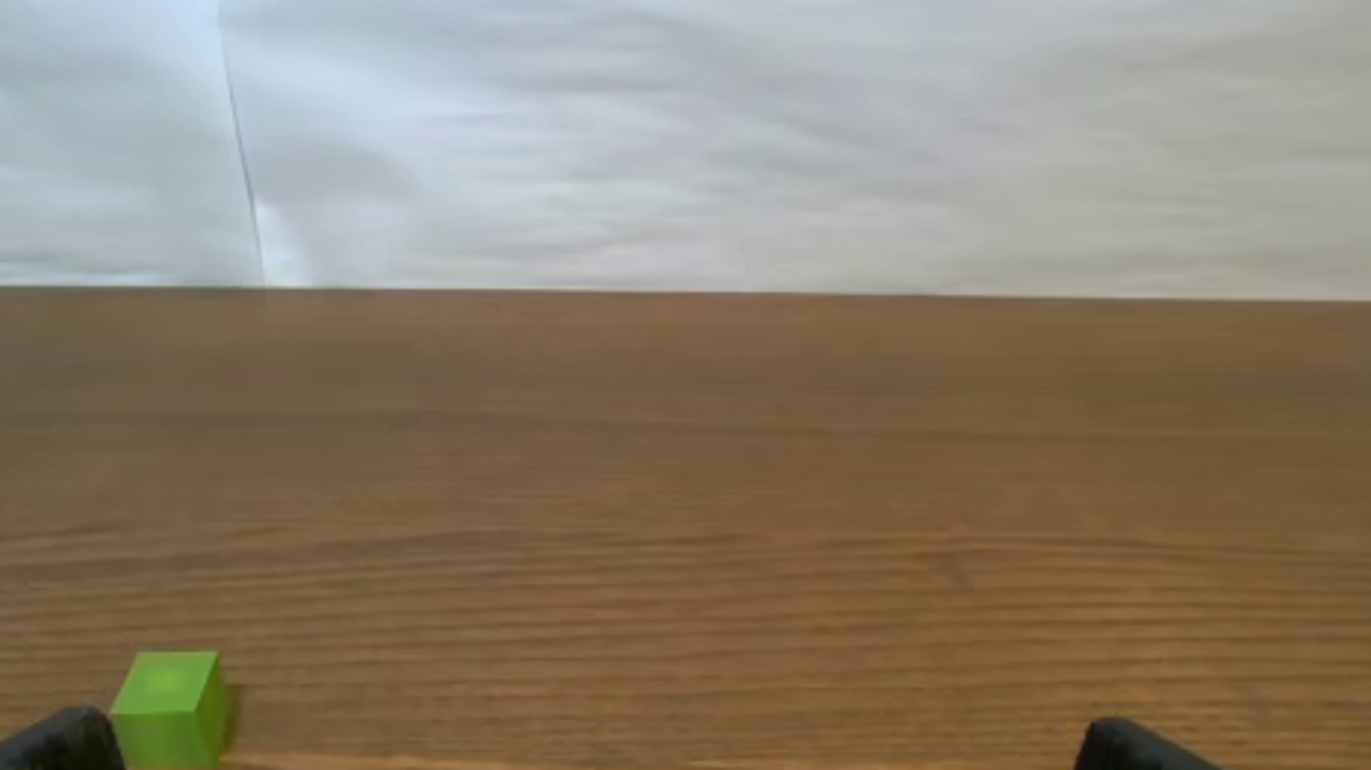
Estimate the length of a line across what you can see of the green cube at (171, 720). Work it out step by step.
Real size ≈ 3.6 cm
Opposite edges: (171, 653), (171, 768)
Apparent size = 768 − 653 = 115 px
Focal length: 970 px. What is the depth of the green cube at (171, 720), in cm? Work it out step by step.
Distance = focal length × real size ÷ apparent size = 970 × 3.6 ÷ 115 = 30.4 cm
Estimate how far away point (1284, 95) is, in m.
0.54
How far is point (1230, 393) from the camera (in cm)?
51.0
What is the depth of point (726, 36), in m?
0.54
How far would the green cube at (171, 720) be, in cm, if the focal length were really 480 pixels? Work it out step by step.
Distance = focal length × real size ÷ apparent size = 480 × 3.6 ÷ 115 = 15.0 cm
